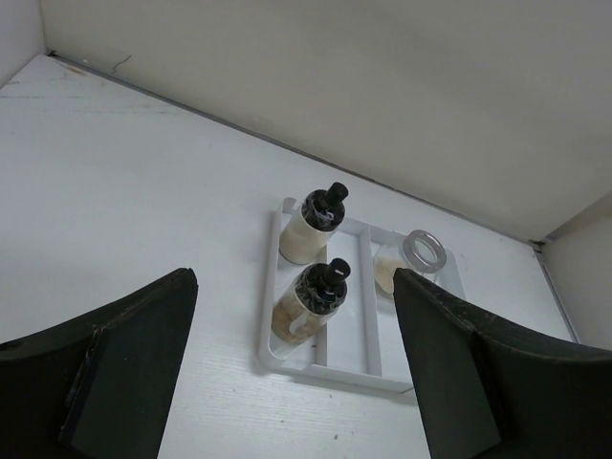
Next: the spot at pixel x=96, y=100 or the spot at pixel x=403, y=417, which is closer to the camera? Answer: The spot at pixel x=403, y=417
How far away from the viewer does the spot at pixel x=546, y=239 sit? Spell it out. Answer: Ninety-seven centimetres
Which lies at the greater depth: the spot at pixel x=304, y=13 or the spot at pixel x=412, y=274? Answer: The spot at pixel x=304, y=13
